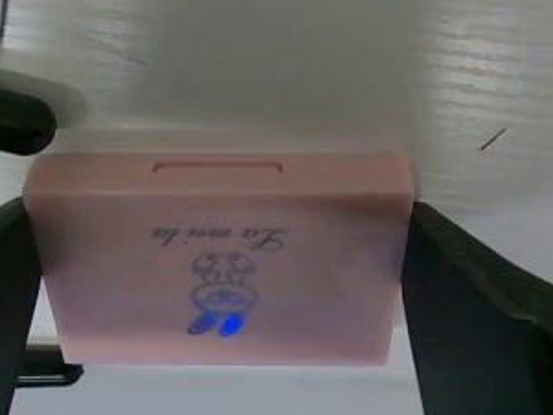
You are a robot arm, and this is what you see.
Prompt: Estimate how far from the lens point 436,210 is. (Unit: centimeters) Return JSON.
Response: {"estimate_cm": 14.9}

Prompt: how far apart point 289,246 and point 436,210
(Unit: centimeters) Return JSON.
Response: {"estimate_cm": 3.2}

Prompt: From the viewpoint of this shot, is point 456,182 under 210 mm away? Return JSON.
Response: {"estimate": true}

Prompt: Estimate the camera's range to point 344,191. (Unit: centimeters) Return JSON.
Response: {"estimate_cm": 13.4}

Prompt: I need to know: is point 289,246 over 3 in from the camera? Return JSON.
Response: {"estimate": true}

